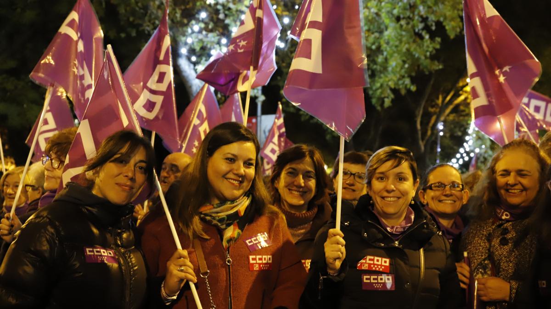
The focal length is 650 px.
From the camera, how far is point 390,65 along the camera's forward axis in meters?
18.1

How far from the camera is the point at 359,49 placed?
4.33m

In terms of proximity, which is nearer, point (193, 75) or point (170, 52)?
point (170, 52)

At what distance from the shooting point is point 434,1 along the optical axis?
54.7 feet

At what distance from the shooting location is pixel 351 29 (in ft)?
14.3

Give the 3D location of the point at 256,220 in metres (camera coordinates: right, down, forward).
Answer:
(-0.12, 0.43, 4.27)

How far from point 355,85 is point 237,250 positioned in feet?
4.32

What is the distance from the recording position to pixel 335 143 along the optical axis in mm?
28281

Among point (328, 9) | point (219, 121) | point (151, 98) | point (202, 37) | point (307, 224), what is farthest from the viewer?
point (202, 37)

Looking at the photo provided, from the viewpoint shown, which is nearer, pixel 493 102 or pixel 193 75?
pixel 493 102

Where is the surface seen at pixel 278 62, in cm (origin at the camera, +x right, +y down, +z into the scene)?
(9, -255, 1784)

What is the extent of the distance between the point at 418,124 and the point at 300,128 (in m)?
5.15

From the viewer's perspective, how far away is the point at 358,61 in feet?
14.0

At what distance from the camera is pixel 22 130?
18047 millimetres

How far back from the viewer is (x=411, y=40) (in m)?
17.4

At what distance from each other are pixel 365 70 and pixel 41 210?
2.19 meters

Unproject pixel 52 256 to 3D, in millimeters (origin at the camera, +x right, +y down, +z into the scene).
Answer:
(-1165, 533, 3383)

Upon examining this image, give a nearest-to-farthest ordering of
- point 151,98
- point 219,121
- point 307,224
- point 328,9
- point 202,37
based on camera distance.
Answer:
point 328,9
point 307,224
point 151,98
point 219,121
point 202,37

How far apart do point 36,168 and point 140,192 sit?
3.02 m

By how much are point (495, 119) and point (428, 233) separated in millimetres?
1914

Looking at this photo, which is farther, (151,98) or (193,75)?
(193,75)

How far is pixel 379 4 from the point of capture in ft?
54.5

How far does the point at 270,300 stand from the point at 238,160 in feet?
3.03
